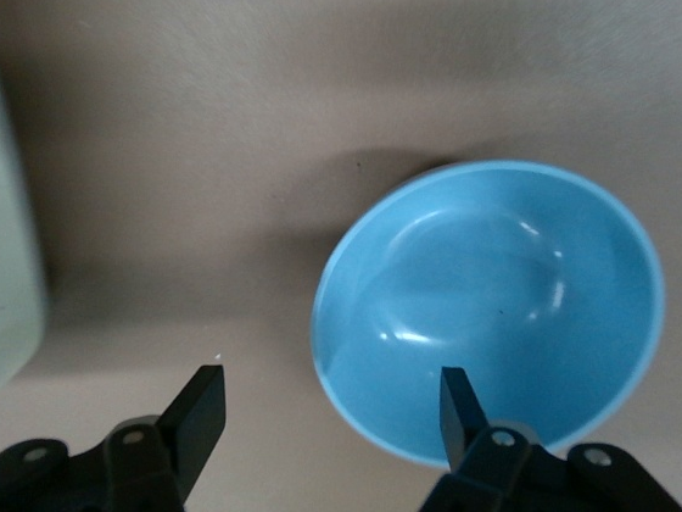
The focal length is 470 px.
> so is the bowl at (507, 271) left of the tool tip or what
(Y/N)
N
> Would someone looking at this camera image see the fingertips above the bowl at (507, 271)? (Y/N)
N.
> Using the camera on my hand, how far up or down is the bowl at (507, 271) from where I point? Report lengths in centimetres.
It's 3.6 cm up.
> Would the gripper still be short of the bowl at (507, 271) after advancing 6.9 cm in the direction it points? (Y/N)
N
